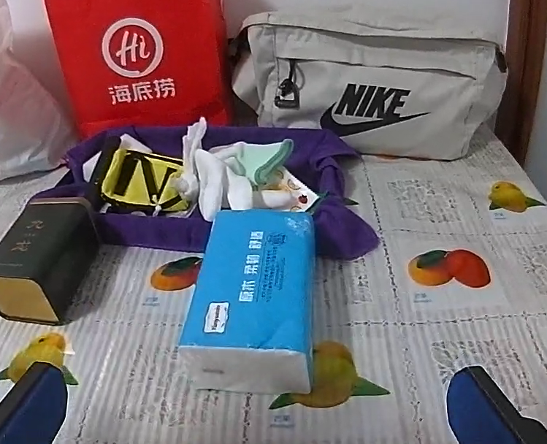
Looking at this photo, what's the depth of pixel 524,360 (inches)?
12.6 in.
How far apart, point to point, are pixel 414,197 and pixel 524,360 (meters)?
0.244 m.
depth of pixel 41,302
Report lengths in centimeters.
36.0 cm.
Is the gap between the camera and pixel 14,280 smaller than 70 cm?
Yes.
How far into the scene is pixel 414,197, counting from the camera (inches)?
20.2 in.
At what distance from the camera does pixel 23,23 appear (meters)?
0.616 m.
